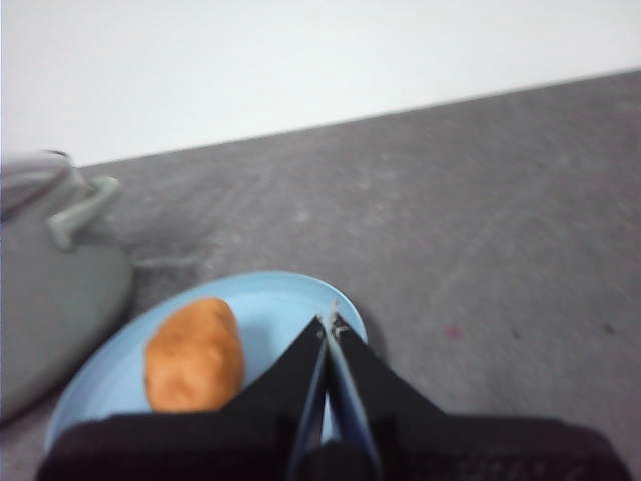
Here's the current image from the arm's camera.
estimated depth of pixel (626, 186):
0.399 metres
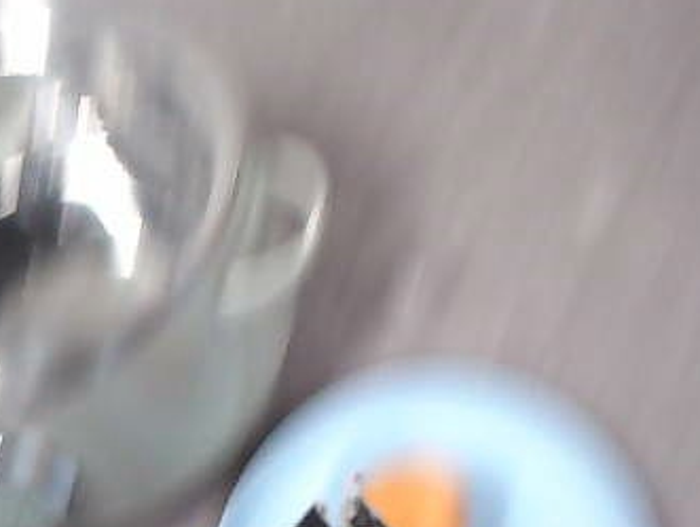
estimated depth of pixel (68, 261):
0.560 metres
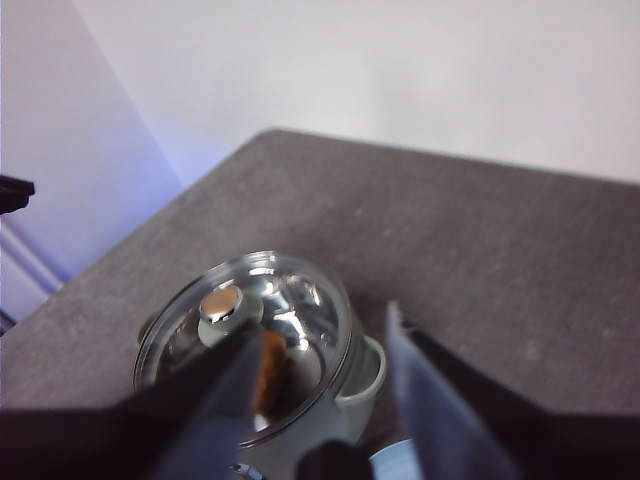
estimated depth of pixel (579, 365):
0.499 metres
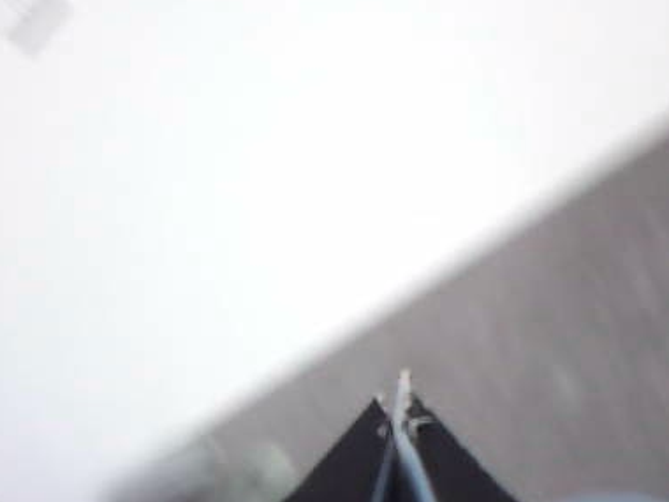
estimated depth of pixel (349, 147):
0.850 metres
